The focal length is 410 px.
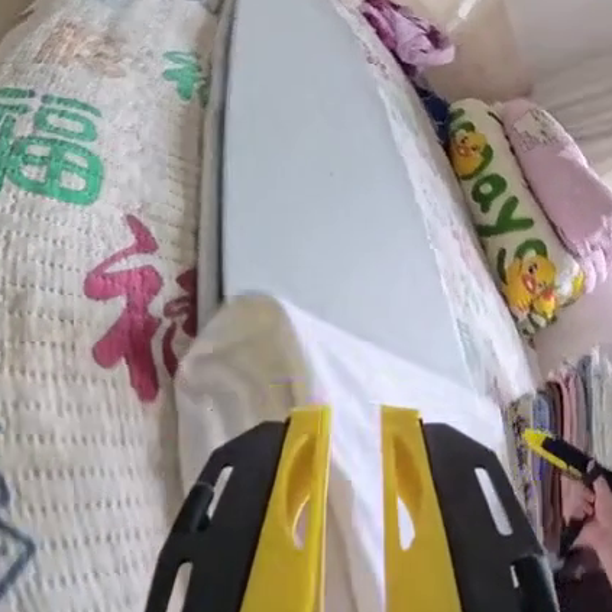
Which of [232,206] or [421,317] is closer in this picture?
[232,206]

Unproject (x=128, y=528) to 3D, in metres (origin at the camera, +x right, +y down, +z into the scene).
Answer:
(-0.077, 0.087, 0.143)

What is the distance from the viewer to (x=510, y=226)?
1.355 metres

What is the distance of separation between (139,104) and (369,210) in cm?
30.0

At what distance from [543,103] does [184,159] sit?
95.46 inches

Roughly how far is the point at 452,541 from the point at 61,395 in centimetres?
15.8

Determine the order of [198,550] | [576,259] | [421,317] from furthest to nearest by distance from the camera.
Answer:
[576,259], [421,317], [198,550]

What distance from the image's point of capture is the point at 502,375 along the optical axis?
0.847m

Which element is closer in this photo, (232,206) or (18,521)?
(18,521)

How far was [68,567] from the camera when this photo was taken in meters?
0.116

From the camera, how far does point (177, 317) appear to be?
0.224 meters

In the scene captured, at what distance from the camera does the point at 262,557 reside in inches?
2.68

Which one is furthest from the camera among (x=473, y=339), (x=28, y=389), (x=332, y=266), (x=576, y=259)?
(x=576, y=259)

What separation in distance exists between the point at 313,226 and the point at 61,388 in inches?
9.99

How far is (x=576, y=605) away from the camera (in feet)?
2.726

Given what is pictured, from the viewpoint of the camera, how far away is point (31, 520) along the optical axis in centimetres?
11.7

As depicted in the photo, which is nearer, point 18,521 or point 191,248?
point 18,521

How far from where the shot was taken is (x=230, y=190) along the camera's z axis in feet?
0.932

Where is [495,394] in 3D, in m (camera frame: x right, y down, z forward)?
(0.373, 0.163, 0.729)

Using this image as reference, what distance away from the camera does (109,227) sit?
21.4 cm

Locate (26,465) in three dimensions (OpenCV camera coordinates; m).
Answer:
(-0.109, 0.053, 0.127)

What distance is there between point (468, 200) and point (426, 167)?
20.52 inches

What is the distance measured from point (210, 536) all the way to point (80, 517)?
9.6 cm
